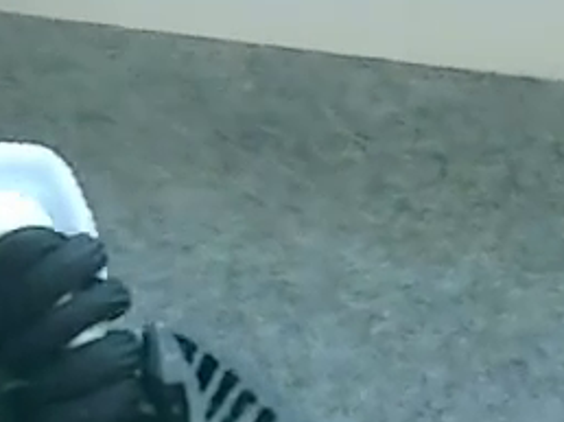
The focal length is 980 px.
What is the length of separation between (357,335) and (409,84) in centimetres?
15.0

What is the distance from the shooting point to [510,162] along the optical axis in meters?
0.425

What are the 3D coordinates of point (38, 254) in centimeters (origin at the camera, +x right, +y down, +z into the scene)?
(-3.1, 0.6, 12.3)

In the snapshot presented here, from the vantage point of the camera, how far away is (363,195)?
403 millimetres

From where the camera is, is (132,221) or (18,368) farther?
(132,221)

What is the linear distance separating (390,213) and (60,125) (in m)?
0.144

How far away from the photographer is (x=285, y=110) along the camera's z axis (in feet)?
1.434

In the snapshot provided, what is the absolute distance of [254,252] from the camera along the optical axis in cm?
37.5

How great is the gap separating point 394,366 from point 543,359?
0.051 metres

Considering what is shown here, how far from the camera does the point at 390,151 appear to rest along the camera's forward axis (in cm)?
42.3

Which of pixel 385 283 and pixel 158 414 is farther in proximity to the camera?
pixel 385 283

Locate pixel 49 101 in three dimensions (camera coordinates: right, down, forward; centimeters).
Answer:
(-10.3, -4.9, 42.7)

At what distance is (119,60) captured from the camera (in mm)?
452

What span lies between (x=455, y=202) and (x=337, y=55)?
102 millimetres

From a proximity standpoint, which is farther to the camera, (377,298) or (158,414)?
(377,298)

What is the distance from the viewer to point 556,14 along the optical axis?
444mm

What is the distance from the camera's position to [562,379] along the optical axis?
0.349 meters

